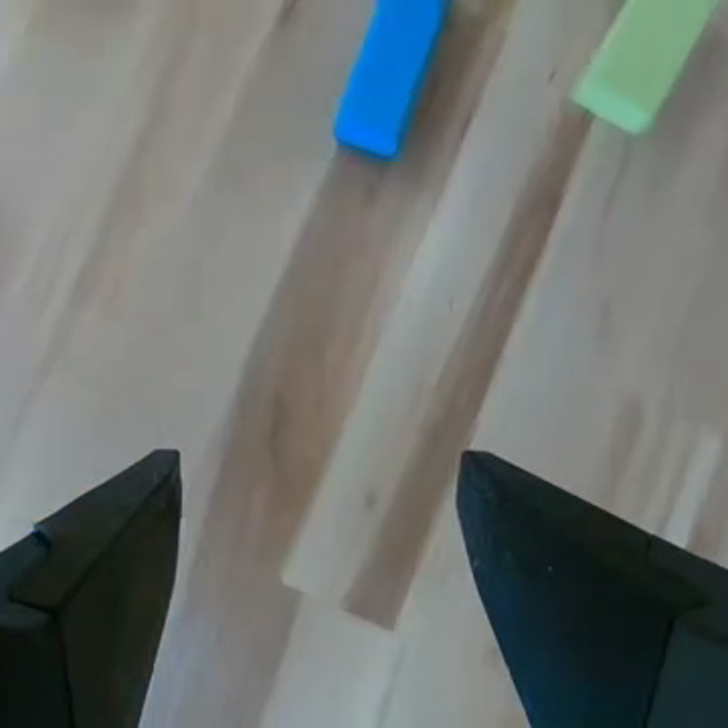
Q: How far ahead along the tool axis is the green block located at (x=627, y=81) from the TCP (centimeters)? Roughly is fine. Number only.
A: 17
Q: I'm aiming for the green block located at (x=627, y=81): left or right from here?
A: right
